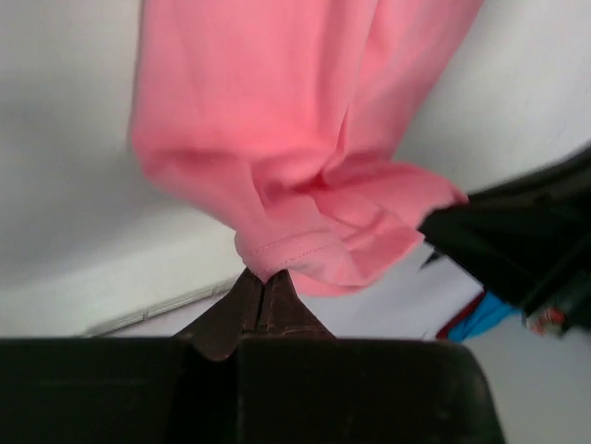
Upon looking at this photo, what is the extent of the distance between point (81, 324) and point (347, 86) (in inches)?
8.69

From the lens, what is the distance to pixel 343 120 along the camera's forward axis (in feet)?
0.712

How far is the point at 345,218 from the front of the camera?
206 millimetres

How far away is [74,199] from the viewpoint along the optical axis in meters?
0.184

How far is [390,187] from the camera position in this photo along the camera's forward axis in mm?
221

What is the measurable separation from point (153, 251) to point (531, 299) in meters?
0.215

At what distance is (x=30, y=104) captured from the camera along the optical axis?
5.77 inches

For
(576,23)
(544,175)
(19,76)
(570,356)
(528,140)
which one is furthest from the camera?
(570,356)

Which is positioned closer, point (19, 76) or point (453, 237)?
point (19, 76)

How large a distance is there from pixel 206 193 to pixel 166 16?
0.241 feet

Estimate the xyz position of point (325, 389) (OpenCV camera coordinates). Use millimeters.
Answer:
(2, 14, 32)

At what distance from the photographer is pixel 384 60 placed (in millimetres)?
214

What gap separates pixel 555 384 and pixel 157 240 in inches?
45.54

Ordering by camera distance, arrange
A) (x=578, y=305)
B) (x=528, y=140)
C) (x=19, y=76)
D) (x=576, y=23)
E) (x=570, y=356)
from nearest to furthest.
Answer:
(x=19, y=76)
(x=578, y=305)
(x=576, y=23)
(x=528, y=140)
(x=570, y=356)

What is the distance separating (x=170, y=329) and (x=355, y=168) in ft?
0.610

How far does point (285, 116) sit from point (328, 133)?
0.028 meters

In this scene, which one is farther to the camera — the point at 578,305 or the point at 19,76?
the point at 578,305

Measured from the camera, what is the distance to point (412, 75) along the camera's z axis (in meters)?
0.236

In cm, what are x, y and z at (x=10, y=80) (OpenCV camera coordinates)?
(-10.5, -5.2, 13.8)

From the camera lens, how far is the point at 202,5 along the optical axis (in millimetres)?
151

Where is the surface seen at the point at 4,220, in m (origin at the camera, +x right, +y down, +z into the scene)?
(-0.135, -0.001, 0.172)

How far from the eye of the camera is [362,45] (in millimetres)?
191
